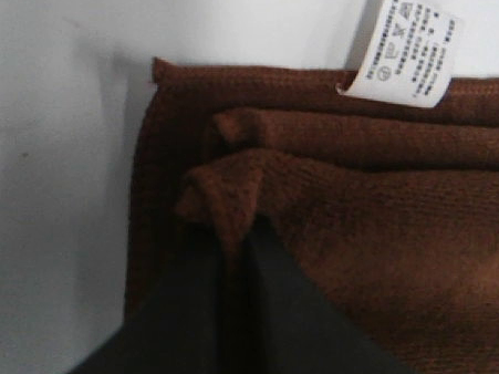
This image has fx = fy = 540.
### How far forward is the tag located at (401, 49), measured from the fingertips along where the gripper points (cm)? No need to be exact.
3 cm

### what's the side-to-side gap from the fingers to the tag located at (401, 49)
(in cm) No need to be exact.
right: 4 cm

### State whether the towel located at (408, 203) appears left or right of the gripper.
right

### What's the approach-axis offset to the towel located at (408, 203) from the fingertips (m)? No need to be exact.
0.01 m

